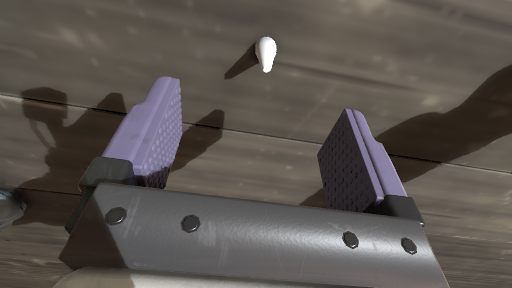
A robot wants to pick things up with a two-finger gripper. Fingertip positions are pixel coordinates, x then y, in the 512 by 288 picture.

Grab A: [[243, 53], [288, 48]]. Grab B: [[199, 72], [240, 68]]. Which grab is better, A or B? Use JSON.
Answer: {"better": "A", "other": "misses"}

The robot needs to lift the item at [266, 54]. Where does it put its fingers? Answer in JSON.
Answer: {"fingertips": [[242, 48], [289, 46]]}

